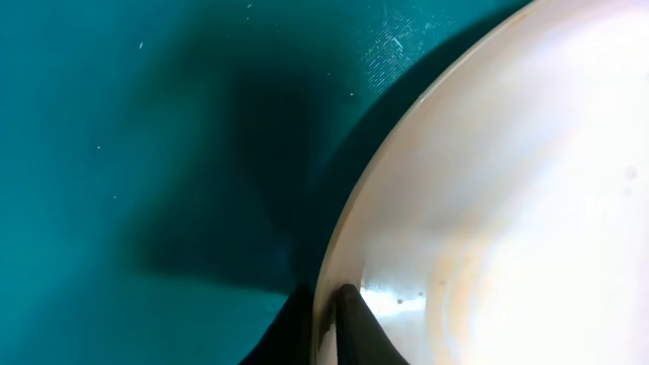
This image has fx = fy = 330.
Query: fingertips to the plate seen at (507, 183), forward component along the gripper's axis only? Roughly is fine. Tell me briefly.
Result: Close to 8 millimeters.
Query: How much up or down, in end-effector terms, separates the jaws' aim from the plate seen at (507, 183)? Roughly is fine. Tell me briefly.
Result: 34 millimeters up.
Query: Checking alignment with the plate seen at (507, 183): does the arm go left or right? Tell me briefly.
Result: Looks like right.
